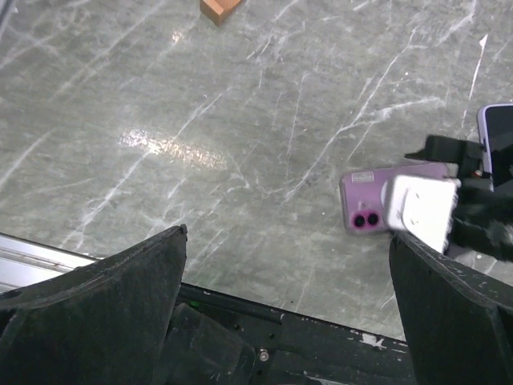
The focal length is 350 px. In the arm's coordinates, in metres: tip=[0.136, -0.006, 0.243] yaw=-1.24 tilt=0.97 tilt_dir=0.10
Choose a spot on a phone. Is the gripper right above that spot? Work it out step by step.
Phone: at (506, 160)
Going straight down, the gripper lands at: (229, 220)
Error right in the image ~ 0.371 m
Error up in the image ~ 0.082 m
Image right, in the arm's axes = (cos(yaw), sin(yaw)) = (cos(-1.24), sin(-1.24)) = (0.325, -0.946)
Image up, in the arm's axes = (-sin(yaw), cos(yaw)) = (0.946, 0.325)
Move = error right * image right + error up * image up = 0.371 * (0.325, -0.946) + 0.082 * (0.946, 0.325) = (0.198, -0.324) m
Goal = tip + move = (0.136, -0.006) + (0.198, -0.324) = (0.334, -0.330) m
Distance to move = sqrt(0.198**2 + (-0.324)**2) = 0.380 m
Lined up (within 0.02 m)? 0.380 >= 0.02, so no
